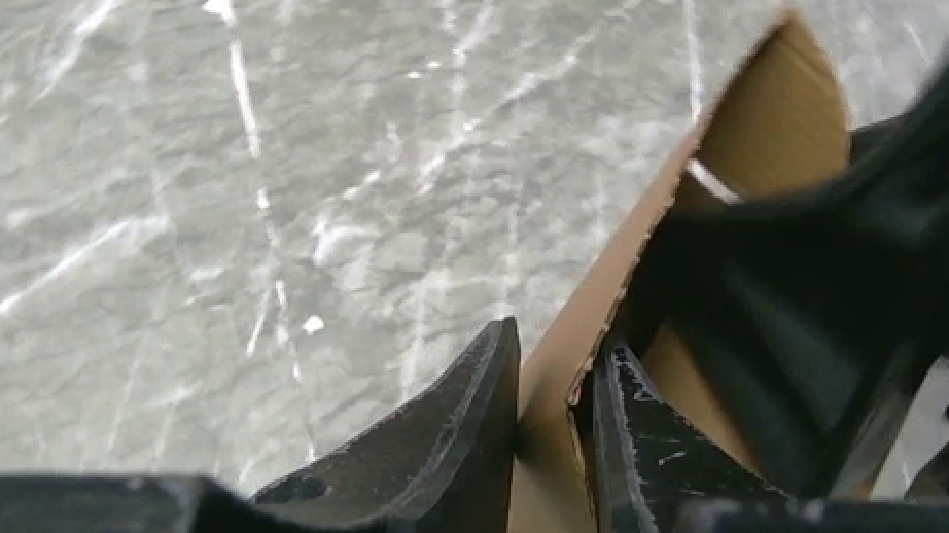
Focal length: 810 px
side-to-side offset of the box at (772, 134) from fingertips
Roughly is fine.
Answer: 5 cm right
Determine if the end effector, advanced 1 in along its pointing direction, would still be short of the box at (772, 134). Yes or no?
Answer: Yes
